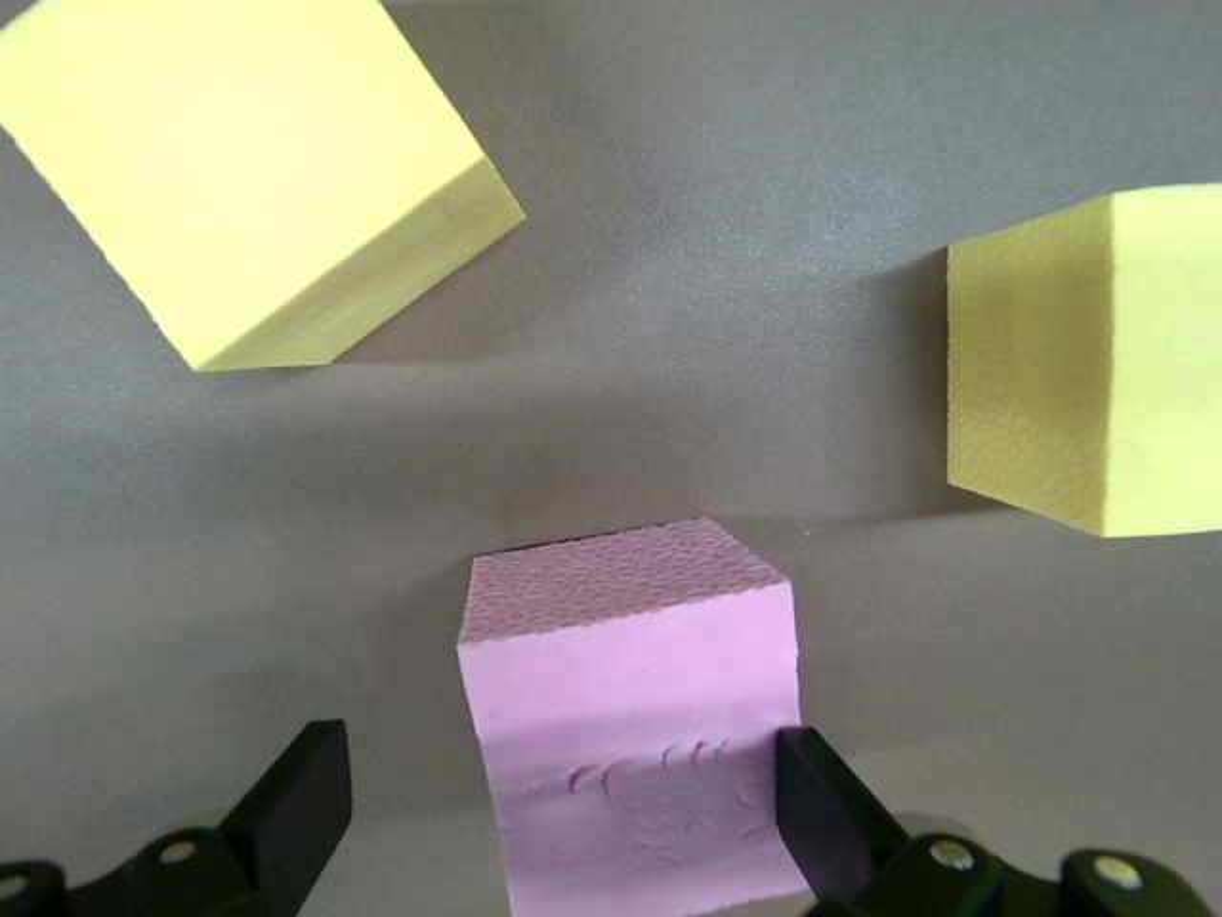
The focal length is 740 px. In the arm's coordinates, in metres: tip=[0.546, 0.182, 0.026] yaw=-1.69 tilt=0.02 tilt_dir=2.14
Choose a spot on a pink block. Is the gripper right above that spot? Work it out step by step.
Pink block: pixel (631, 658)
Spot straight below the gripper: (566, 730)
Gap right in the image ≈ 0.014 m
Gap up in the image ≈ 0.028 m
Image right, in the arm's axes = (cos(yaw), sin(yaw)) = (cos(-1.69), sin(-1.69)) = (-0.119, -0.993)
Image up, in the arm's axes = (-sin(yaw), cos(yaw)) = (0.993, -0.119)
Move = gap right × image right + gap up × image up = 0.014 × (-0.119, -0.993) + 0.028 × (0.993, -0.119) = (0.026, -0.017) m
Target = tip + move = (0.546, 0.182) + (0.026, -0.017) = (0.572, 0.165) m
Distance to move = √(0.026² + (-0.017)²) = 0.031 m
Lined up (within 0.02 m)? 0.031 ≥ 0.02, so no
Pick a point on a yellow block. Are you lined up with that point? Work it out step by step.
Yellow block: pixel (1083, 306)
Spot straight below the gripper: (566, 730)
Gap right in the image ≈ 0.095 m
Gap up in the image ≈ 0.090 m
Image right, in the arm's axes = (cos(yaw), sin(yaw)) = (cos(-1.69), sin(-1.69)) = (-0.119, -0.993)
Image up, in the arm's axes = (-sin(yaw), cos(yaw)) = (0.993, -0.119)
Move = gap right × image right + gap up × image up = 0.095 × (-0.119, -0.993) + 0.090 × (0.993, -0.119) = (0.078, -0.105) m
Target = tip + move = (0.546, 0.182) + (0.078, -0.105) = (0.624, 0.077) m
Distance to move = √(0.078² + (-0.105)²) = 0.131 m
Lined up (within 0.02 m)? 0.131 ≥ 0.02, so no
